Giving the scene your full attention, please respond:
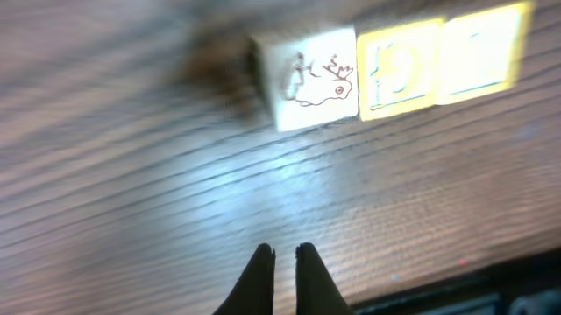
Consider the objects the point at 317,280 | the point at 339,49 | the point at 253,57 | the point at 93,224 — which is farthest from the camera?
the point at 93,224

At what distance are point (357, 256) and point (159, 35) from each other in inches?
6.42

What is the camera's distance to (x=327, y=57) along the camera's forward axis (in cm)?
9.4

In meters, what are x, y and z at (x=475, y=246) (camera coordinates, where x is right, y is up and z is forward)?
(0.136, -0.062, 0.197)

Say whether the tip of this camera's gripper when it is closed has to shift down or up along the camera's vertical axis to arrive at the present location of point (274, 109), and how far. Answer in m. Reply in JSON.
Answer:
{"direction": "up", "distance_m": 0.050}

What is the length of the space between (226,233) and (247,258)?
0.02 meters

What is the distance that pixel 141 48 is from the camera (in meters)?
0.11

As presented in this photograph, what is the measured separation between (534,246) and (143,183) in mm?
269

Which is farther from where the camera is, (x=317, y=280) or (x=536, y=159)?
(x=536, y=159)

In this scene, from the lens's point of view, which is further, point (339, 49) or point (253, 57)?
point (253, 57)

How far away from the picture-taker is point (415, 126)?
5.73 inches

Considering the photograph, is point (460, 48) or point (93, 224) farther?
point (93, 224)

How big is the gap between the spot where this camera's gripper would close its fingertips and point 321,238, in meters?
0.08

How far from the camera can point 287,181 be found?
5.80 inches

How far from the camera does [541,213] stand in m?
0.19

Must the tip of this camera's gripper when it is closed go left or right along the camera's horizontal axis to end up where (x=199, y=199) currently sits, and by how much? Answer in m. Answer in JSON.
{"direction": "left", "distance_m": 0.040}

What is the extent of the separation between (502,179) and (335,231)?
4.27 inches

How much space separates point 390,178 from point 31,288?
202mm

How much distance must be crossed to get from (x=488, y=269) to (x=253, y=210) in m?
0.19

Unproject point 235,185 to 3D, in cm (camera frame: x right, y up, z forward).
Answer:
(-2.3, -1.3, 14.3)

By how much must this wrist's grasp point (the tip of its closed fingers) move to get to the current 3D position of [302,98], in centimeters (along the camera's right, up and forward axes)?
(0.8, 5.4, 0.3)

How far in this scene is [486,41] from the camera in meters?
0.10

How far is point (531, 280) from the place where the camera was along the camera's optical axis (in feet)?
0.68

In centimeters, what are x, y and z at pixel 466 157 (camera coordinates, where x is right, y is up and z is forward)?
(10.5, 0.0, 16.0)

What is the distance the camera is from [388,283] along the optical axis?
199mm

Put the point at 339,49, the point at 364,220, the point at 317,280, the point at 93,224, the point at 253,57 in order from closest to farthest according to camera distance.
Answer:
the point at 317,280
the point at 339,49
the point at 253,57
the point at 93,224
the point at 364,220

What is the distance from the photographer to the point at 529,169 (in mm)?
173
